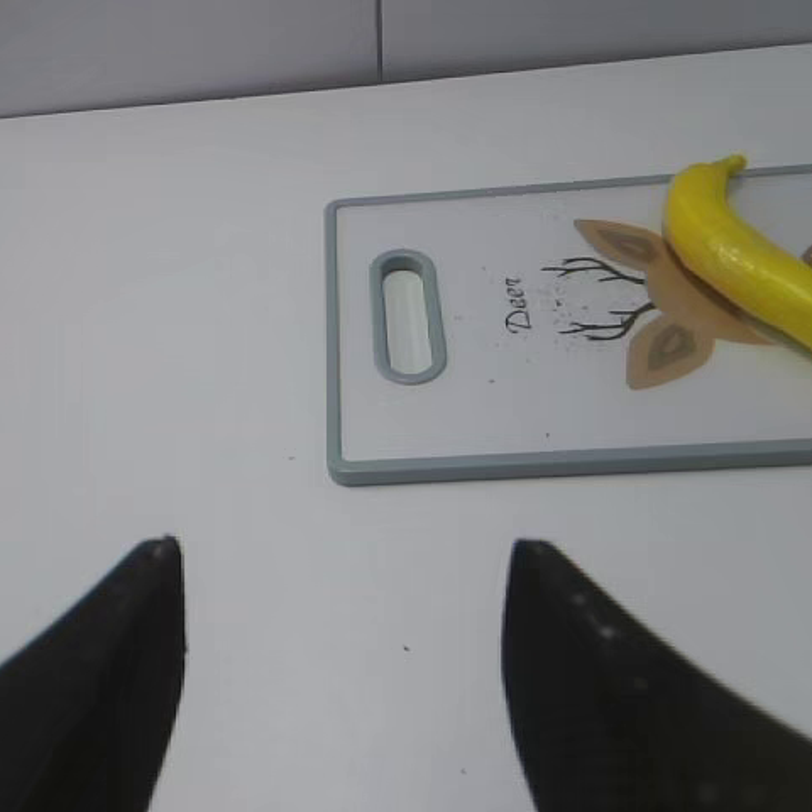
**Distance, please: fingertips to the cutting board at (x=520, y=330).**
~14.6 inches

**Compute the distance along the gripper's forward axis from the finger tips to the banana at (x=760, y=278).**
~13.0 inches

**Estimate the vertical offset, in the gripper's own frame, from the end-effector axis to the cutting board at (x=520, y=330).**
down: 2.6 inches

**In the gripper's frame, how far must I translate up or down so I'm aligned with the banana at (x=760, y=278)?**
down: 1.2 inches

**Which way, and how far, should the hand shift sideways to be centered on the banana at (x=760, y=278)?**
right: 8.7 inches

